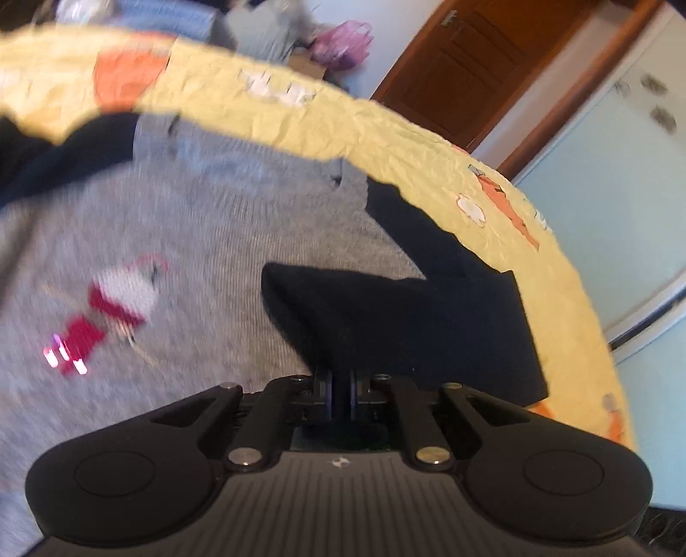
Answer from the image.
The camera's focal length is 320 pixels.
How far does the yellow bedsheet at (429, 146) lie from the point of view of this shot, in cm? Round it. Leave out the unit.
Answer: 44
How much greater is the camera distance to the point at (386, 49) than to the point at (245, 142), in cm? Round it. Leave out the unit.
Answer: 140
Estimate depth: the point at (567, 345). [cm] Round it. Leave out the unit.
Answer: 31
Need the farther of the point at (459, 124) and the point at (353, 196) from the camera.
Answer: point at (459, 124)
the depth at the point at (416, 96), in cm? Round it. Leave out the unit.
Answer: 186
